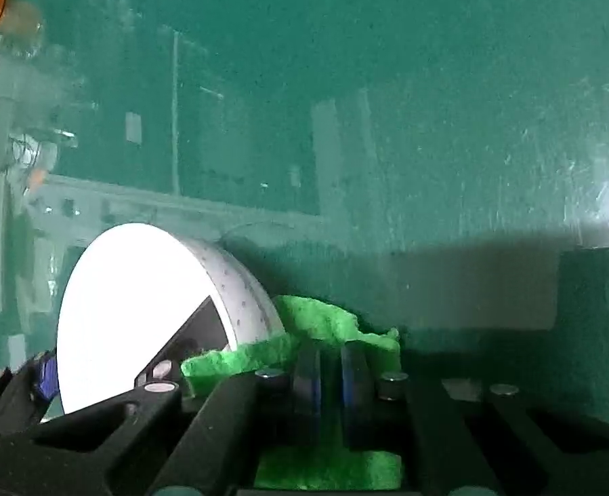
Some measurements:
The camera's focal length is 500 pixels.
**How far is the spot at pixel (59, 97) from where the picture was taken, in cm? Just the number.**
33.7

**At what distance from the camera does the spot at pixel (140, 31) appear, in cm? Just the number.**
28.0

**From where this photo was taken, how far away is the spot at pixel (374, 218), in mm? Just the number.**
184

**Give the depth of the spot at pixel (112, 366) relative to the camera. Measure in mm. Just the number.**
192

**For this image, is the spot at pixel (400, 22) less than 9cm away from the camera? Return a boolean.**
false

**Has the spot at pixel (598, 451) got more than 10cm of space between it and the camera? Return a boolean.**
false

